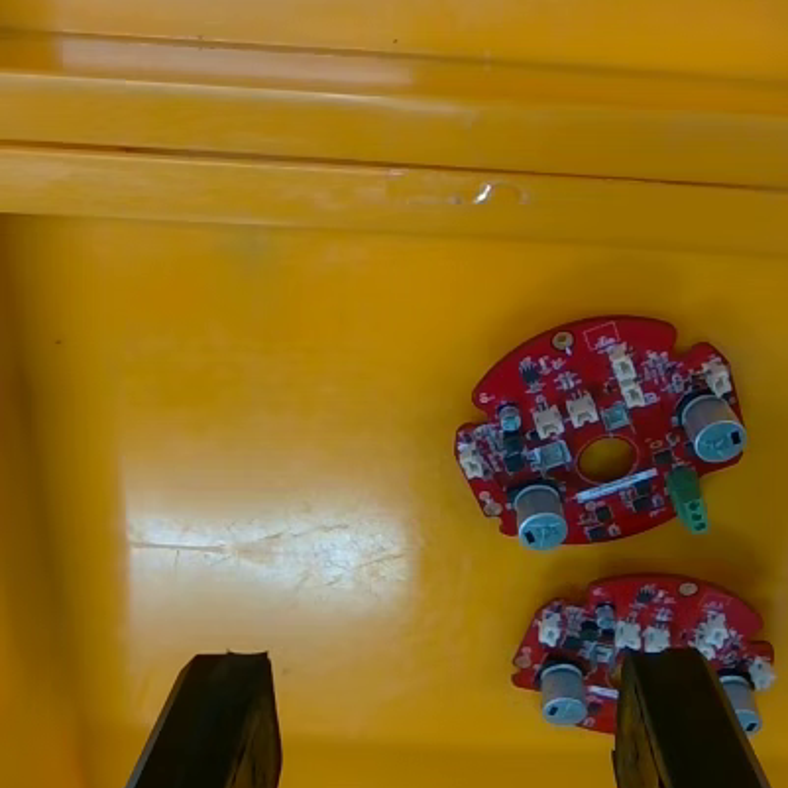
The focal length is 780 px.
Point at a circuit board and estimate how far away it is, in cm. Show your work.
Location: (594, 633)
Edges: (516, 684), (757, 613)
Size in the image = √((757 − 516)² + (684 − 613)²) = 251 px
Actual size ≈ 9.3 cm
Distance from the camera = focal length × actual size / size in the image = 780 × 9.3 / 251 = 28.9 cm
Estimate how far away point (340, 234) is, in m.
0.24
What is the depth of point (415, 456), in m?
0.26
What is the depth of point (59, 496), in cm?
27.1
